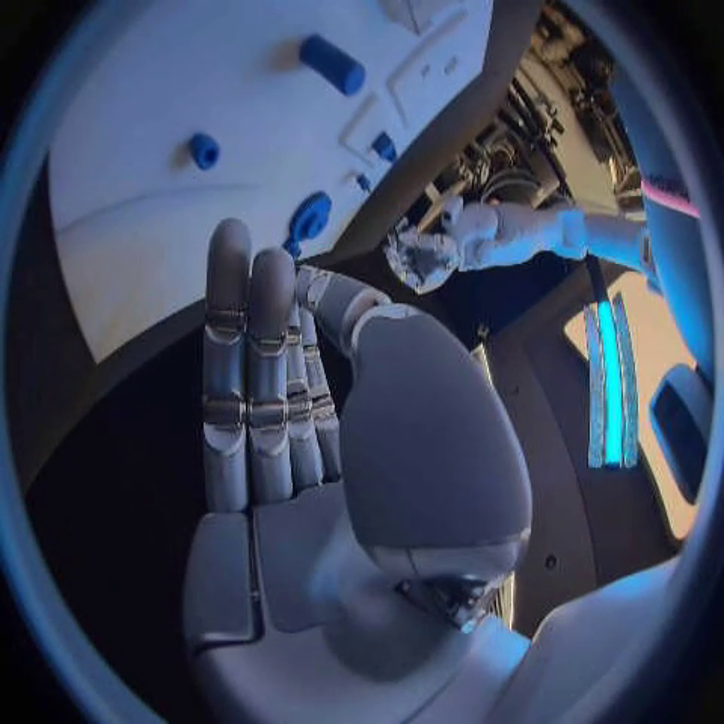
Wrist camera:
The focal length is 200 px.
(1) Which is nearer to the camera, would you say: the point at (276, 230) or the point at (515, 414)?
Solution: I'd say the point at (276, 230).
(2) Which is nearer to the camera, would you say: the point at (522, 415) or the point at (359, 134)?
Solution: I'd say the point at (359, 134).
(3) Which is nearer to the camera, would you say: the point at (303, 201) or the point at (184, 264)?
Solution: I'd say the point at (184, 264).
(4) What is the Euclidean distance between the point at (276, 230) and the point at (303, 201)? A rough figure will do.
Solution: About 4 cm.
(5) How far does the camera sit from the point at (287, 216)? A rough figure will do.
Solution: That's 20 cm.
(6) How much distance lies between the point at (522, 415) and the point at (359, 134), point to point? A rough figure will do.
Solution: Roughly 234 cm.
